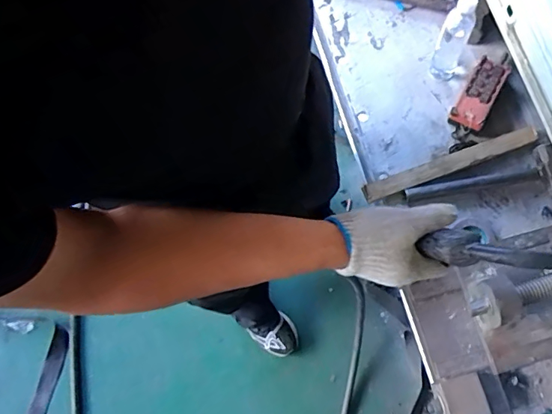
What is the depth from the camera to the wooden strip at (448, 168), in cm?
97.3
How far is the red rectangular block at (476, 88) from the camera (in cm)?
100.9
